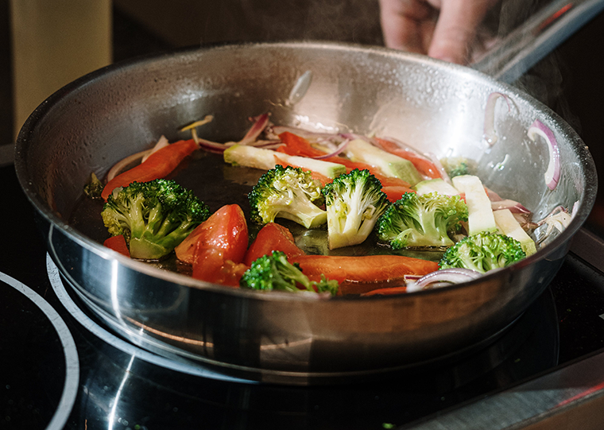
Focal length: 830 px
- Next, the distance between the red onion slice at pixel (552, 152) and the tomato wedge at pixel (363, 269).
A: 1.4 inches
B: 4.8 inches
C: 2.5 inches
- B
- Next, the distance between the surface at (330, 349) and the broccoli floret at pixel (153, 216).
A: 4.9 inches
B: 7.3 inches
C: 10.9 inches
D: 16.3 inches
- A
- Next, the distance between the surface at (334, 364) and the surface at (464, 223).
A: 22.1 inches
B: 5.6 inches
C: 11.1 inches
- B
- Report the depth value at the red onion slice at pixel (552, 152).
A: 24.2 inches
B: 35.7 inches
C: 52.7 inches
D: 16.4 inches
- D
